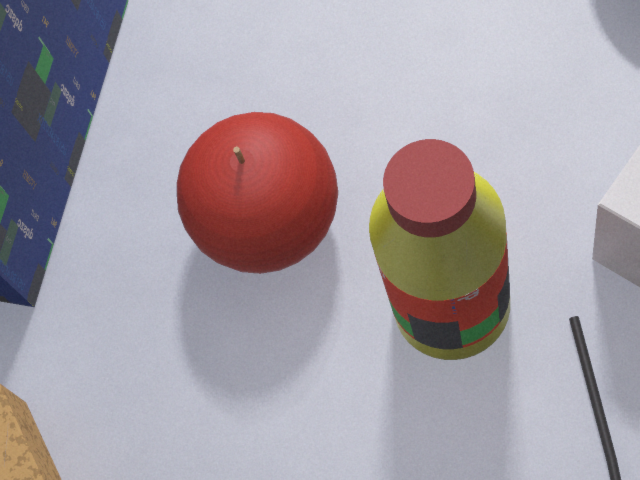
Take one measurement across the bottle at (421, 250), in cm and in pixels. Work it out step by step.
True span ~ 4.6 cm
Edge pixels: (374, 254), (506, 244)
Apparent span = sqrt((506 - 374)**2 + (254 - 244)**2) = 132 px
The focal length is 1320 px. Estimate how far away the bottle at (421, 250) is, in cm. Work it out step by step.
Depth = focal length * true span / apparent span = 1320 * 4.6 / 132 = 46.0 cm
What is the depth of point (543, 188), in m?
0.556
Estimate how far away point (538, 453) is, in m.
0.515
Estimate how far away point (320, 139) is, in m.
0.581
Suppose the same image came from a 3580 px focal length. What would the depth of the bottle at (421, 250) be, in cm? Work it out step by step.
Depth = focal length * true span / apparent span = 3580 * 4.6 / 132 = 124.8 cm
